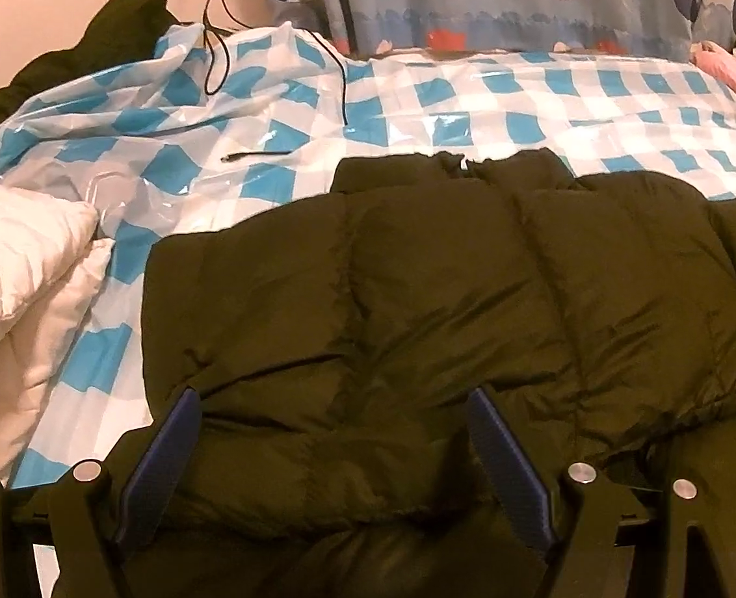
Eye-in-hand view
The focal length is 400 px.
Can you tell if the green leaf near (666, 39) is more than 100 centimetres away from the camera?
not visible
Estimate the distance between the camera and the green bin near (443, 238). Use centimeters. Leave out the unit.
not in frame
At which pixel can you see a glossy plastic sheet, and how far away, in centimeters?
(464, 100), 50.8 centimetres
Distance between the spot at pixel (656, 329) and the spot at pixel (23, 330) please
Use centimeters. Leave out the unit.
35.8
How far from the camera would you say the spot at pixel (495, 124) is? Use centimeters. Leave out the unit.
48.0
